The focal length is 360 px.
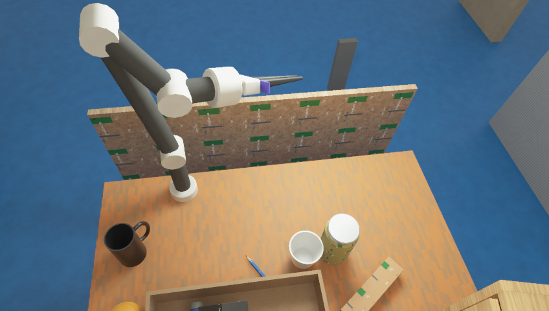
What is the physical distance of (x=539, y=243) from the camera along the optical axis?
5.770ft

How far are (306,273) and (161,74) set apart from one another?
54.7cm

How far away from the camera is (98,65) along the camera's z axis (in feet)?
7.624

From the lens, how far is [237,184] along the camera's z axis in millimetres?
1056

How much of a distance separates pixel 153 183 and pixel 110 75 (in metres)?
1.530

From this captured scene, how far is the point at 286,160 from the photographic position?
1332mm

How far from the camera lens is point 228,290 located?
854 mm

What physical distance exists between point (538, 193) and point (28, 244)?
2.538 metres

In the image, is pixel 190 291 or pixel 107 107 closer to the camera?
pixel 190 291

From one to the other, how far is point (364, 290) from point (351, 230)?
0.161 m

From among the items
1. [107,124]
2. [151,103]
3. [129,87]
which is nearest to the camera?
[129,87]

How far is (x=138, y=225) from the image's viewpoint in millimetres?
864

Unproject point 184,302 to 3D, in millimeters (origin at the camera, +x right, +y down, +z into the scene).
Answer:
(-215, 352, 859)

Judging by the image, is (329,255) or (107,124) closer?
(329,255)

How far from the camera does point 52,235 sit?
5.437ft

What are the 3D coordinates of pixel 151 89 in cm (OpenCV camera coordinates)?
(-20.8, -11.2, 60.4)

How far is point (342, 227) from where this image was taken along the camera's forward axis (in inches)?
32.77
